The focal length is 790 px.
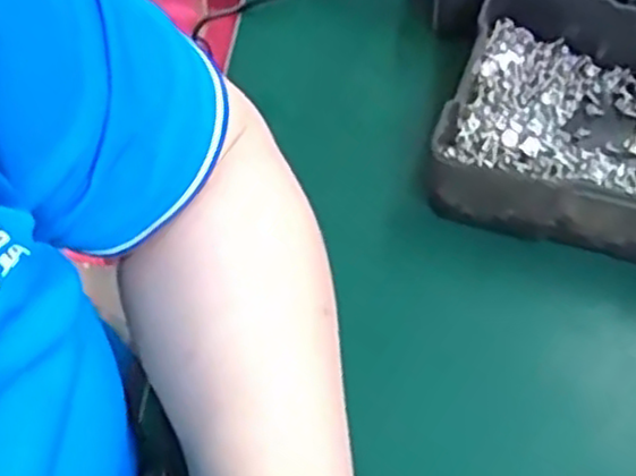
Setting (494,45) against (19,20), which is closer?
(19,20)

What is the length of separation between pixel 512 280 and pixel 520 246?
1.8cm

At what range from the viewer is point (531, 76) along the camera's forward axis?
1.311 feet

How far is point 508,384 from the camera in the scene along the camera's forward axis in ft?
1.115

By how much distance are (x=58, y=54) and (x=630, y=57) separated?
0.290 m

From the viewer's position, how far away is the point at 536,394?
33.5cm

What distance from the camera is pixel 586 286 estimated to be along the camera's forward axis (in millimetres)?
356

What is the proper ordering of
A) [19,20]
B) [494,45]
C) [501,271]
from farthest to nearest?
1. [494,45]
2. [501,271]
3. [19,20]

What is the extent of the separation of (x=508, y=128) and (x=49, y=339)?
24.8 centimetres

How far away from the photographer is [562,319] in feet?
1.146

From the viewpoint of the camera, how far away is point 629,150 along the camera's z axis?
0.388 m

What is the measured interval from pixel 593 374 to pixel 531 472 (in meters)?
0.049

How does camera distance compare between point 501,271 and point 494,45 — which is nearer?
point 501,271

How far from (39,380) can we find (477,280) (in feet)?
0.705

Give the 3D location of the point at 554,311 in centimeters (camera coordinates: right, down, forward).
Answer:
(10.3, 3.2, 35.2)

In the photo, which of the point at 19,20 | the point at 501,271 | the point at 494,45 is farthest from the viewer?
the point at 494,45

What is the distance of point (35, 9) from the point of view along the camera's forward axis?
21.3 cm

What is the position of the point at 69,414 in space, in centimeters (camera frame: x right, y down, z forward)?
(-7.1, 5.1, 22.3)

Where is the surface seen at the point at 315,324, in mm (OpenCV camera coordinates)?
(-1, 33, 296)

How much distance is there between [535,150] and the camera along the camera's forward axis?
14.75 inches

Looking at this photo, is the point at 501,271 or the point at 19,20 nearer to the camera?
the point at 19,20

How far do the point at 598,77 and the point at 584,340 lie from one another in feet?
0.468

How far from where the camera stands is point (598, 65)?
0.409m
